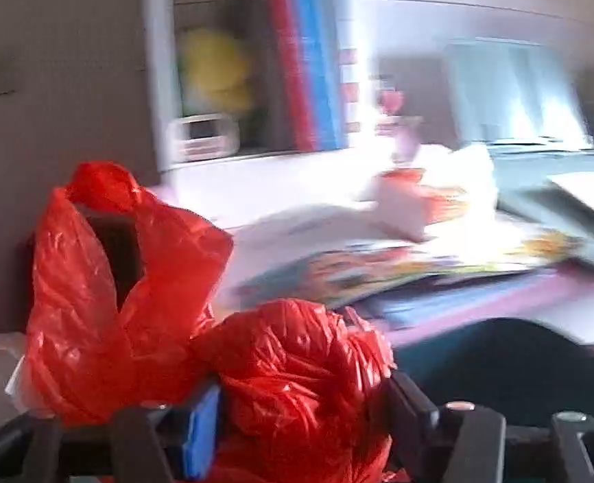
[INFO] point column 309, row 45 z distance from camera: 67.0 centimeters
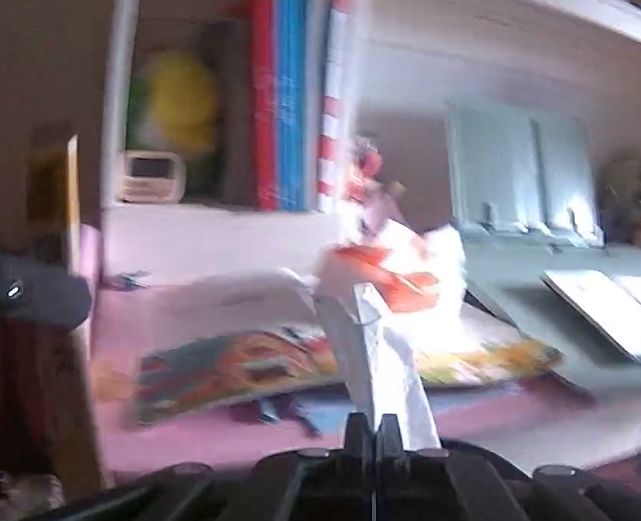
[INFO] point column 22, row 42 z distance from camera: 73.1 centimeters
